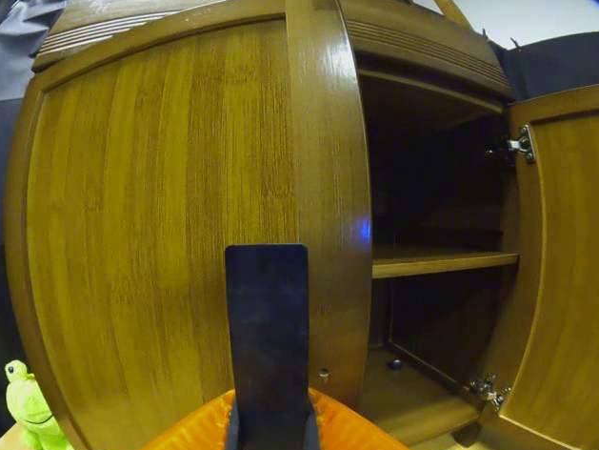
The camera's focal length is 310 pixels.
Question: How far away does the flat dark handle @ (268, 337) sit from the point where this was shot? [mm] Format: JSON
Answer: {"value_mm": 83}

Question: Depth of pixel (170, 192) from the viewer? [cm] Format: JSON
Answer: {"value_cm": 12.4}

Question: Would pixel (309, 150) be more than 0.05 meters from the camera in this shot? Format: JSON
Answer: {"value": true}

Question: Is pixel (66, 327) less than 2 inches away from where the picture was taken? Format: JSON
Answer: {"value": false}

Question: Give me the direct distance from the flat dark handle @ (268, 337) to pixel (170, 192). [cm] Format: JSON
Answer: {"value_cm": 8.3}

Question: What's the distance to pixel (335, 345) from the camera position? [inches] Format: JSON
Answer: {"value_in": 4.6}

